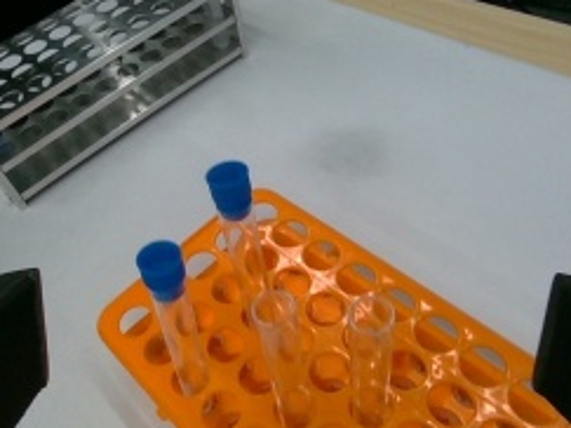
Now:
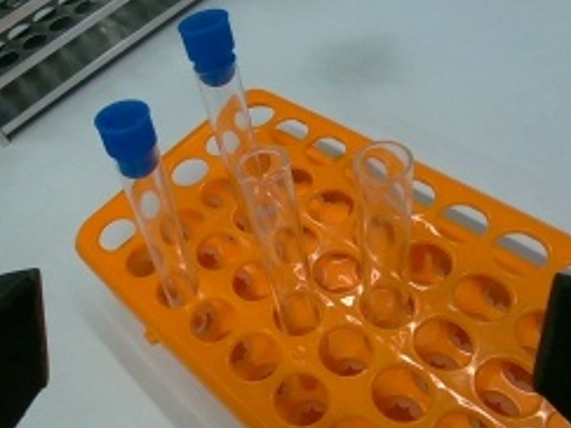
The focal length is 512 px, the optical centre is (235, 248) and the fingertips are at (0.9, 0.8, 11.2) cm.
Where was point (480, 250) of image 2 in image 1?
[451, 361]
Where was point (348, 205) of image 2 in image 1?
[340, 304]
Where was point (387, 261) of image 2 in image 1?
[373, 379]
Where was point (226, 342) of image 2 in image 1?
out of view
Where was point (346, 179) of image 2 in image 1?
[340, 284]
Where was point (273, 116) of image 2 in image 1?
[277, 215]
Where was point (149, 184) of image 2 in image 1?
[177, 307]
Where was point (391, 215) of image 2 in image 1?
[375, 355]
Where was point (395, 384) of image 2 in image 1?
out of view
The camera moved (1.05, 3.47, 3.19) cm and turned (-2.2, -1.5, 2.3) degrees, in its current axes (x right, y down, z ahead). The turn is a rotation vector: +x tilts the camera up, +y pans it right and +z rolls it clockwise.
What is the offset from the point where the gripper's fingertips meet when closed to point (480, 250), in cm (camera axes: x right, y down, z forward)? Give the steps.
In image 1: (451, 361)
Lens distortion: small
Corrected for the turn = (451, 361) rotated by (2.2, 1.5, -2.3) degrees = (469, 333)
Shift in y = 333 - 250 = 83 px
Pixels from centre = 333 - 248 = 85 px
Depth = (focal length * move down - pixels from centre * move ahead) / shift = (512 * 3.47 - 85 * 3.19) / 83 = (1776.64 - 271.15) / 83 = 1505.49 / 83 = 18.1 cm
Right of the camera = (x - centre x) * depth / focal length = (480 - 235) * 18.1 / 512 = 8.7 cm
Down from the camera = (y - centre y) * depth / focal length = (250 - 248) * 18.1 / 512 = 0.1 cm
Offset = (right, down, depth) - fingertips = (8.7, 0.1, 18.1) - (0.9, 0.8, 11.2) = (7.8, -0.7, 6.9) cm
If I closed now, would that point be between the fingertips? no
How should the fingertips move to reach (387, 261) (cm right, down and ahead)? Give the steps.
In image 1: (373, 379)
Lens distortion: small
Corrected for the turn = (373, 379) rotated by (2.2, 1.5, -2.3) degrees = (391, 353)
Shift in y = 353 - 261 = 92 px
Pixels from centre = 353 - 248 = 105 px
Depth = (focal length * move down - pixels from centre * move ahead) / shift = (512 * 3.47 - 105 * 3.19) / 92 = (1776.64 - 334.95) / 92 = 1441.69 / 92 = 15.7 cm
Right of the camera = (x - centre x) * depth / focal length = (387 - 235) * 15.7 / 512 = 4.7 cm
Down from the camera = (y - centre y) * depth / focal length = (261 - 248) * 15.7 / 512 = 0.4 cm
Offset = (right, down, depth) - fingertips = (4.7, 0.4, 15.7) - (0.9, 0.8, 11.2) = (3.8, -0.4, 4.5) cm
If I closed now, would that point be between the fingertips? no
